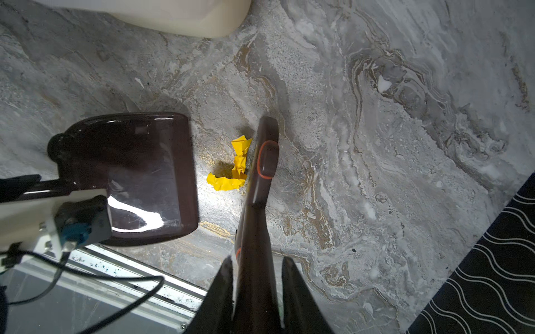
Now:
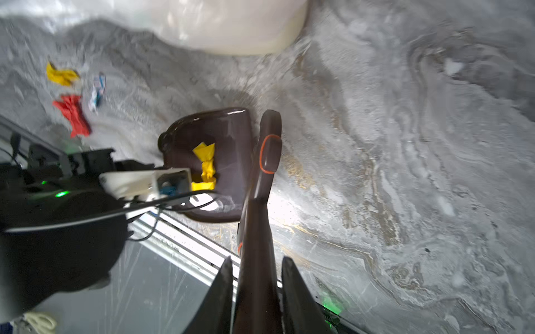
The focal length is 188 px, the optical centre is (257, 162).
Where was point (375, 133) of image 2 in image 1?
[317, 141]
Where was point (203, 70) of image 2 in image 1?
[117, 43]
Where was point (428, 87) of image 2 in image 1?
[364, 101]
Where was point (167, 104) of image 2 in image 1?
[61, 83]
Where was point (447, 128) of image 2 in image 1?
[375, 141]
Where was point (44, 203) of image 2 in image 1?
moved
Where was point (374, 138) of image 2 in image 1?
[315, 146]
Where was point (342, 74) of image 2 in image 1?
[288, 76]
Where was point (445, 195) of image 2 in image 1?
[370, 201]
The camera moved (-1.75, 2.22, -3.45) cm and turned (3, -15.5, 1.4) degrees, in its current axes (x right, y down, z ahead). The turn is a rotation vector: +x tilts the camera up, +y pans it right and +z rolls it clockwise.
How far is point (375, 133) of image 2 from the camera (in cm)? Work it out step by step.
Match in image 1: (317, 141)
Lens distortion: small
Corrected for the turn = (317, 141) rotated by (-3, 15.5, -1.4) degrees = (379, 146)
Parallax in y = 146 - 133 = 13 px
Pixels from centre = 146 - 162 = -16 px
Depth = (focal length · move down - pixels from centre · move ahead) / parallax = (188 · 2.22 - (-16) · (-3.45)) / 13 = (417.36 - 55.2) / 13 = 362.16 / 13 = 27.9 cm
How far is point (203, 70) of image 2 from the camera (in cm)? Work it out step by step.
Match in image 1: (117, 43)
Lens distortion: small, but non-square pixels can throw off triangulation
Depth by eye ≈ 31.6 cm
